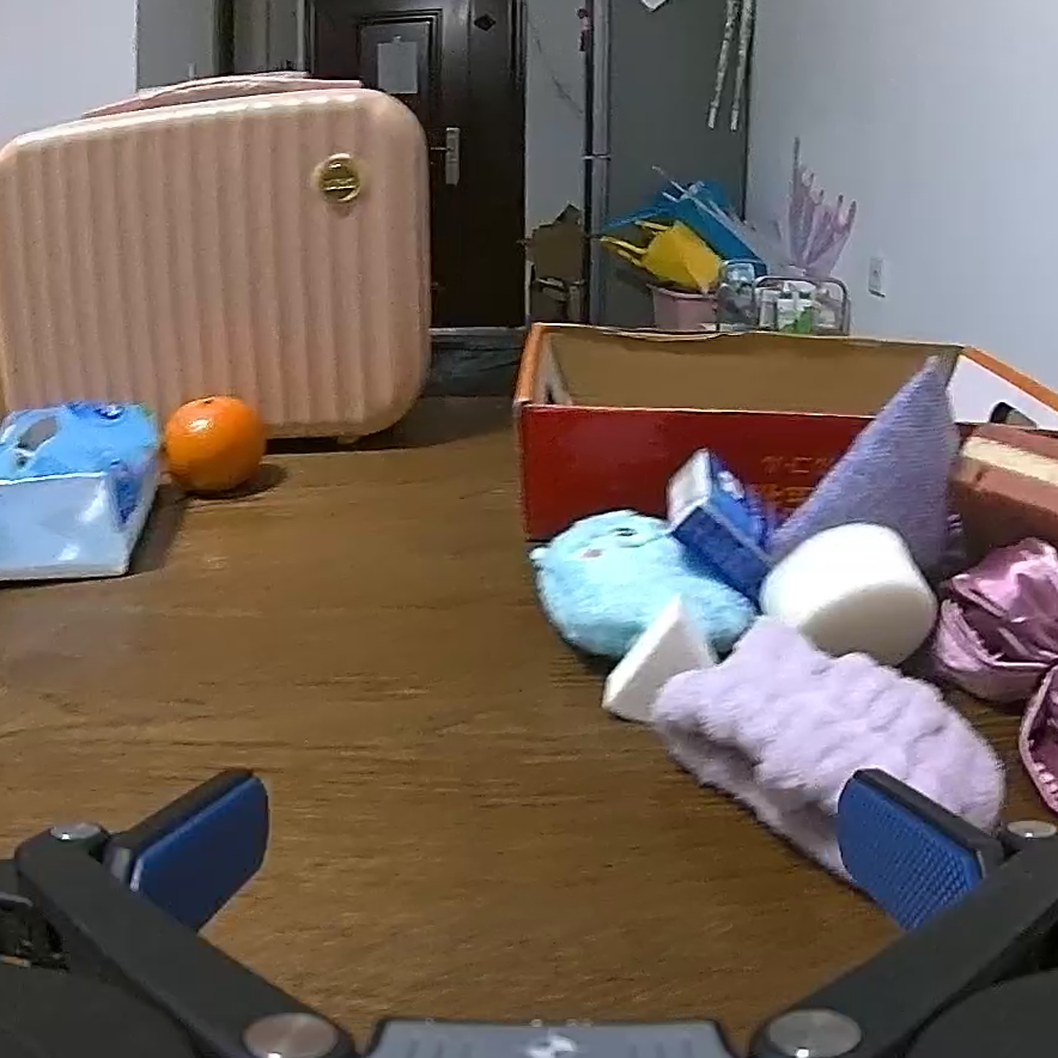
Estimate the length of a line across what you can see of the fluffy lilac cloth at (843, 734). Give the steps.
Real size ≈ 5.8 cm
Endpoints: (777, 832), (889, 668)
Size in the image = sqrt((889 - 777)^2 + (832 - 668)^2) = 199 px
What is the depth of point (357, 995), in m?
0.201
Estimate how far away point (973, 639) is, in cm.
31.2
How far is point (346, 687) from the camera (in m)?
0.331
